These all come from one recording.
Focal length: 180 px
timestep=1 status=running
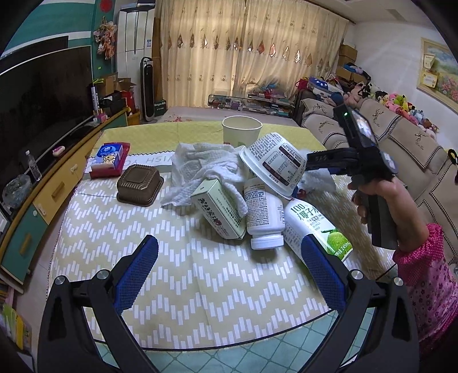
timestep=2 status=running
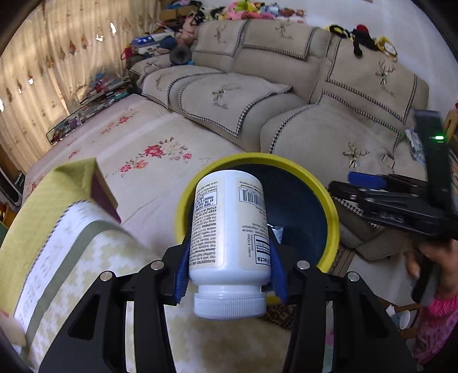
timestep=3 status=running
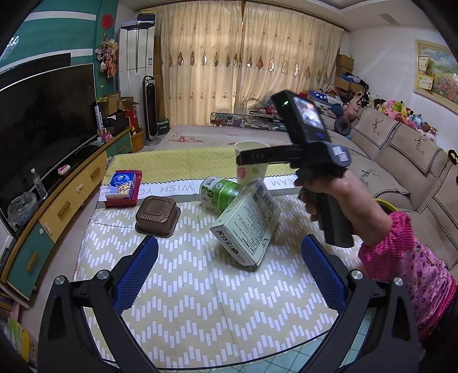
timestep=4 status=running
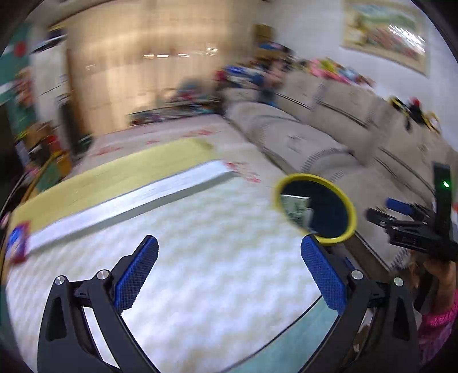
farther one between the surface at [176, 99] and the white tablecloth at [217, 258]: The surface at [176, 99]
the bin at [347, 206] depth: 0.39 m
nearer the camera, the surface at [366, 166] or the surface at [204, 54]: The surface at [366, 166]
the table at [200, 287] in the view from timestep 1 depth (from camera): 0.17 m
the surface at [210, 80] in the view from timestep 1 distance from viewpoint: 2.41 m
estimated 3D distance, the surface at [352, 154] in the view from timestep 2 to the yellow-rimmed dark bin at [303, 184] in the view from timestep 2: 0.54 m
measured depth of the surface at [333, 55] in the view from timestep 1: 1.83 m
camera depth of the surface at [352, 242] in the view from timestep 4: 0.73 m
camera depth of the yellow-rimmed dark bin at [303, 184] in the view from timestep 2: 0.28 m
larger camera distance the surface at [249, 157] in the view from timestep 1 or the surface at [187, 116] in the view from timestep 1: The surface at [187, 116] in the view from timestep 1
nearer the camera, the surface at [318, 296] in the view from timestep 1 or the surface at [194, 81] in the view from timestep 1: The surface at [318, 296] in the view from timestep 1
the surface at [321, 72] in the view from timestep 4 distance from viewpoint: 1.39 m
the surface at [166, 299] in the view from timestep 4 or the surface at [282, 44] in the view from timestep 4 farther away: The surface at [282, 44] in the view from timestep 4
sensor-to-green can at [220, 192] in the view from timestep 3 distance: 0.29 m
